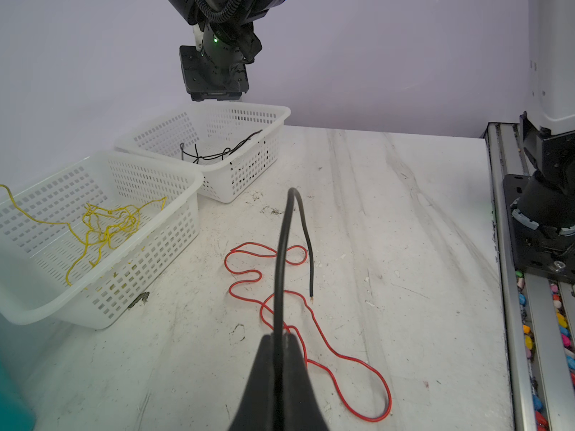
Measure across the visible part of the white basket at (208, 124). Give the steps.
True span ≈ 37.2 cm
Opposite edges: (117, 141), (276, 156)
Span in pixels = √((276 - 117)² + (156 - 141)²) = 160 px
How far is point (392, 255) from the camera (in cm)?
34.4
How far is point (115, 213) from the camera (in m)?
0.516
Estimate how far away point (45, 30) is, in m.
0.431
